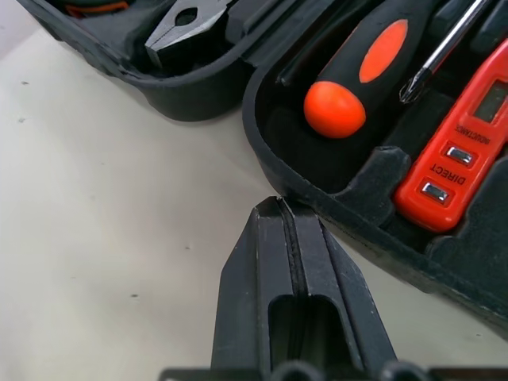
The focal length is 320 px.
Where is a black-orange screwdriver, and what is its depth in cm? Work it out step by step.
Location: (369, 63)
Endpoints: (346, 40), (398, 80)
Size in the image = sqrt((398 - 346)^2 + (80 - 40)^2) = 66 px
Actual size ≈ 2.3 cm
Depth = focal length * actual size / size in the image = 320 * 2.3 / 66 = 11.2 cm
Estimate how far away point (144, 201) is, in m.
0.119
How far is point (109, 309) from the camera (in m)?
0.109
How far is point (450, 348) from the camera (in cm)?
8.8
